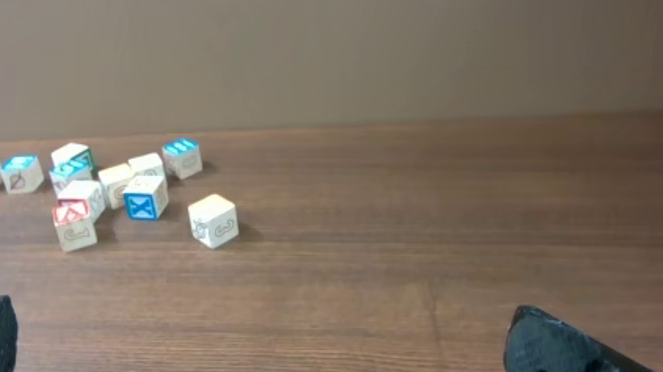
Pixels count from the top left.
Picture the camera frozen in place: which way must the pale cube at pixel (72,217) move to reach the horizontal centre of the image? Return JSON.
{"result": "right"}

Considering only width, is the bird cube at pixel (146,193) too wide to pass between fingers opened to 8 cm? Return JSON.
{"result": false}

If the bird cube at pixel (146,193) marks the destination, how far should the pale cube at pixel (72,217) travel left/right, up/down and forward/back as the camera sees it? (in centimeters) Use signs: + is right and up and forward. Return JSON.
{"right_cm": 5.7, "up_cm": 1.8, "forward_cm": 2.7}

